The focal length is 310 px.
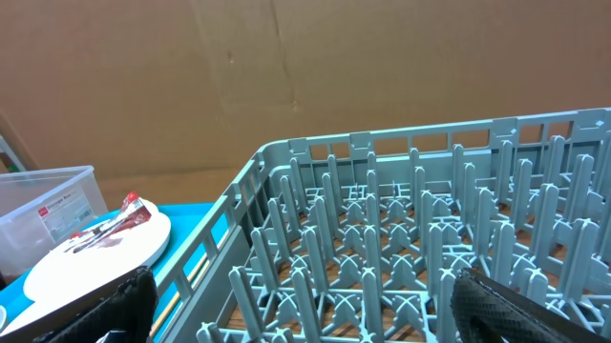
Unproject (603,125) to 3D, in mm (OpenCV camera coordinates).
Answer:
(368, -55, 375)

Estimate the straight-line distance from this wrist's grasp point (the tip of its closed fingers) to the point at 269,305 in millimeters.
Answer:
235

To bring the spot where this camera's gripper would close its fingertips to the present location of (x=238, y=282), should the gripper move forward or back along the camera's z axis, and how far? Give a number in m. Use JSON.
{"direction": "forward", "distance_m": 0.153}

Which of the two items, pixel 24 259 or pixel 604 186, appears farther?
pixel 24 259

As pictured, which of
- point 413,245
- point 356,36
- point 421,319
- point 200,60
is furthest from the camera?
point 200,60

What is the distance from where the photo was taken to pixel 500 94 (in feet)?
1.686

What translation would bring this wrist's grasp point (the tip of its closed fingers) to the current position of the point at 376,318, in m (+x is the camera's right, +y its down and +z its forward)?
(0.057, 0.080, 0.142)

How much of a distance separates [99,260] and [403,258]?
39.1cm

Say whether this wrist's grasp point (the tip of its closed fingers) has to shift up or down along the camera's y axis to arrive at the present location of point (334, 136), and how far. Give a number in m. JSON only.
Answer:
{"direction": "up", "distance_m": 0.084}

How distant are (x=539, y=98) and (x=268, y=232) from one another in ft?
1.600

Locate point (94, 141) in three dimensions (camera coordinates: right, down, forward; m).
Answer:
(-0.513, -0.071, 0.758)

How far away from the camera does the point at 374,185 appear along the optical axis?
0.376 metres

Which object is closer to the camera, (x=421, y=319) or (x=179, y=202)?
(x=421, y=319)

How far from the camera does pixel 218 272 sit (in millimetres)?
308

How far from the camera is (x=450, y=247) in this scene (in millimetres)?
332

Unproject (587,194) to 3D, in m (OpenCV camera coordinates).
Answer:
(0.308, 0.027, 0.332)

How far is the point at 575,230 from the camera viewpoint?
0.230 m

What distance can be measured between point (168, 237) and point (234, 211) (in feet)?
0.472

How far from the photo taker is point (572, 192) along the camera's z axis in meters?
0.327

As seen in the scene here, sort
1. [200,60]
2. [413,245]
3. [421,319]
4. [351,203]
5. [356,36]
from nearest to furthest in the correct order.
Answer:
[421,319] < [413,245] < [351,203] < [356,36] < [200,60]

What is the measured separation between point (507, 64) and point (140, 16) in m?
0.653

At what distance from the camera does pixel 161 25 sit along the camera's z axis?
1.905 feet

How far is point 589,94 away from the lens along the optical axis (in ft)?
1.598

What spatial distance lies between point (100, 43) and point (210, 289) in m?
0.599

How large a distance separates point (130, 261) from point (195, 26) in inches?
16.56

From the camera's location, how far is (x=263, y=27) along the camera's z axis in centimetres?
54.6

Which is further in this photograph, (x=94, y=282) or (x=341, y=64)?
(x=341, y=64)
